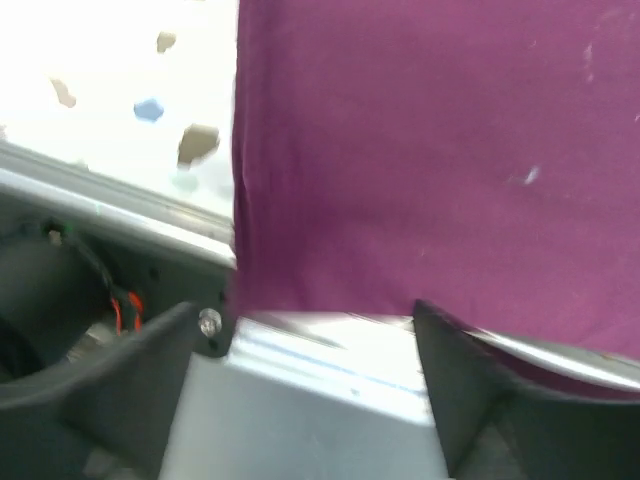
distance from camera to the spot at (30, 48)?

0.167 m

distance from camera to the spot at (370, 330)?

0.224 m

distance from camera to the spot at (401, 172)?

0.174 m

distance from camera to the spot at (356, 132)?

0.167 m

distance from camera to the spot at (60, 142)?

0.188 m

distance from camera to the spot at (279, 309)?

0.224 m

